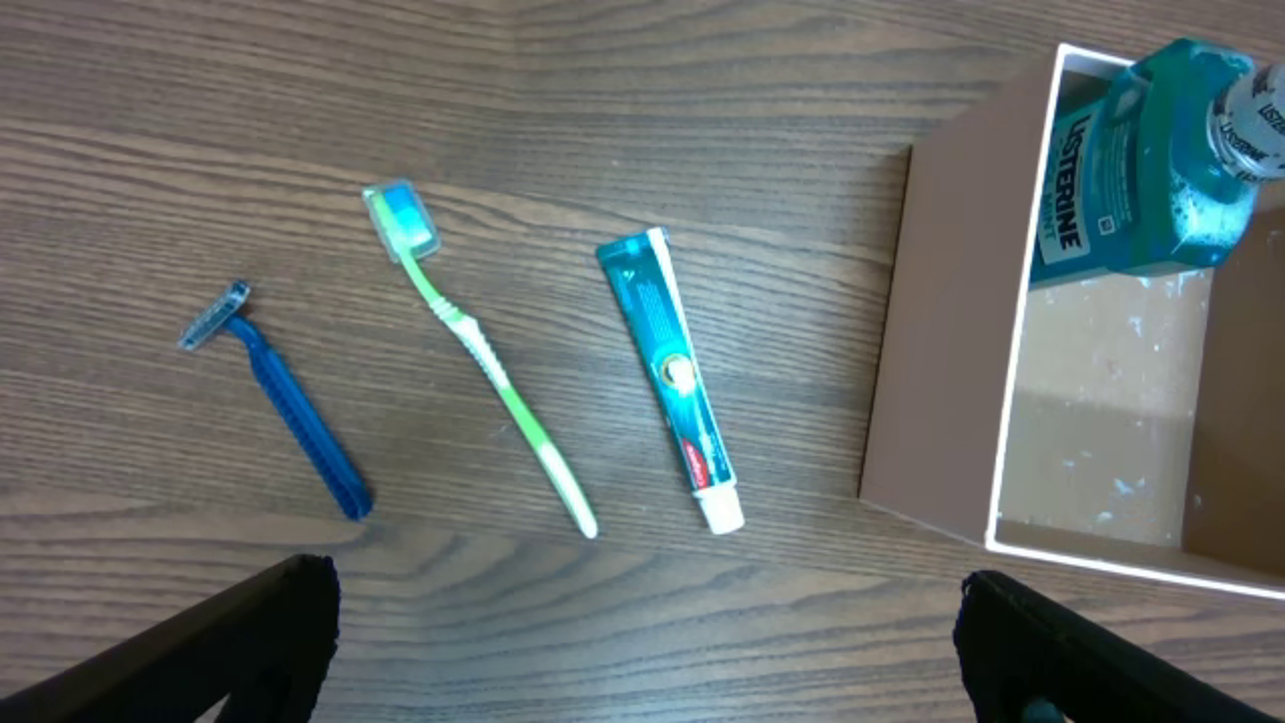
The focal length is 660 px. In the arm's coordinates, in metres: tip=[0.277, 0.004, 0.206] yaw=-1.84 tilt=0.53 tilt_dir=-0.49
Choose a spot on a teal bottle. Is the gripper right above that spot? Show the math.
Teal bottle: at (1167, 151)
Where the gripper would land: (582, 460)
Error right in the image ≈ 0.177 m
Error up in the image ≈ 0.110 m
Image right, in the arm's axes = (cos(yaw), sin(yaw)) = (cos(-1.84), sin(-1.84)) = (-0.266, -0.964)
Image up, in the arm's axes = (-sin(yaw), cos(yaw)) = (0.964, -0.266)
Move = error right × image right + error up × image up = 0.177 × (-0.266, -0.964) + 0.110 × (0.964, -0.266) = (0.059, -0.200) m
Goal = tip + move = (0.277, 0.004) + (0.059, -0.200) = (0.336, -0.196) m
Length of the move = √(0.059² + (-0.200)²) = 0.209 m
Lined up (within 0.02 m)? 0.209 ≥ 0.02, so no
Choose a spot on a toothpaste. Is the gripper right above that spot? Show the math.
Toothpaste: at (635, 258)
Where the gripper would land: (582, 460)
Error right in the image ≈ 0.022 m
Error up in the image ≈ 0.096 m
Image right, in the arm's axes = (cos(yaw), sin(yaw)) = (cos(-1.84), sin(-1.84)) = (-0.266, -0.964)
Image up, in the arm's axes = (-sin(yaw), cos(yaw)) = (0.964, -0.266)
Move = error right × image right + error up × image up = 0.022 × (-0.266, -0.964) + 0.096 × (0.964, -0.266) = (0.087, -0.047) m
Goal = tip + move = (0.277, 0.004) + (0.087, -0.047) = (0.364, -0.043) m
Length of the move = √(0.087² + (-0.047)²) = 0.099 m
Lined up (within 0.02 m)? 0.099 ≥ 0.02, so no
